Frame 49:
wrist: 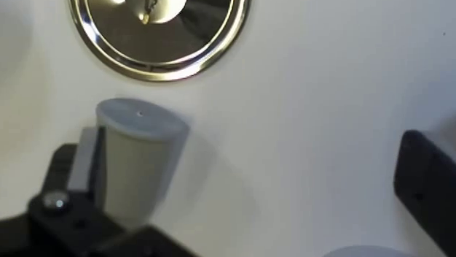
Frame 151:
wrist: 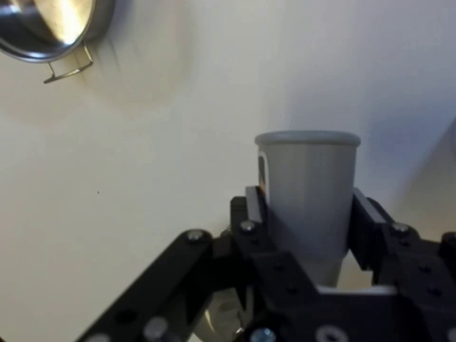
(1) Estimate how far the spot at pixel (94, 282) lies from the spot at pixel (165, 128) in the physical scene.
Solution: 19.8 centimetres.
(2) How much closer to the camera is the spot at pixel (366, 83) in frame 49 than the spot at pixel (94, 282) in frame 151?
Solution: 7.6 centimetres.
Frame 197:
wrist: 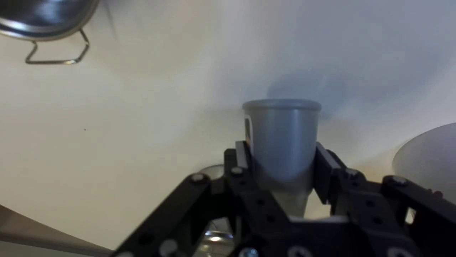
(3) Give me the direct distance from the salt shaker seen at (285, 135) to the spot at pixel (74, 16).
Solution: 12.2 centimetres.
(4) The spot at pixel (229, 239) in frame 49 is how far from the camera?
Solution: 30.7 centimetres.
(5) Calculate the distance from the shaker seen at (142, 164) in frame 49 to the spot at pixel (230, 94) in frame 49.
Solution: 6.1 centimetres.
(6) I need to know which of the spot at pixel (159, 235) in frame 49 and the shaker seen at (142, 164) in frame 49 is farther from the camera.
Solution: The shaker seen at (142, 164) in frame 49.
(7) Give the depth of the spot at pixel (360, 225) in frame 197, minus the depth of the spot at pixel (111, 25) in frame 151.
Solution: -15.0 centimetres.
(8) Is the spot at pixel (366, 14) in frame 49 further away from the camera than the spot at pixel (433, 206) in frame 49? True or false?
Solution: True.
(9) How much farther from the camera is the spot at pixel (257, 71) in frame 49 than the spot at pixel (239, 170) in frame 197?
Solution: 15.8 centimetres.
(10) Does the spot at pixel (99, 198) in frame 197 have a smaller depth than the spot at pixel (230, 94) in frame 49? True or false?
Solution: False.
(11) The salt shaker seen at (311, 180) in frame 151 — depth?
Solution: 14.4 centimetres.
